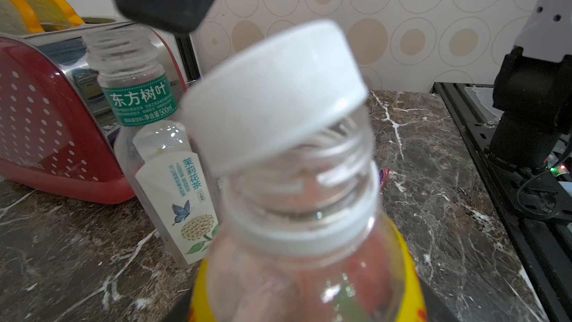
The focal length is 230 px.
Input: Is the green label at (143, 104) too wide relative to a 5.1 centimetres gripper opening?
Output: No
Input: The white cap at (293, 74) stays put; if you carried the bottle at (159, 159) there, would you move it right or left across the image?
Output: Right
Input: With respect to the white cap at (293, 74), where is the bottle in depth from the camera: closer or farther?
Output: Farther
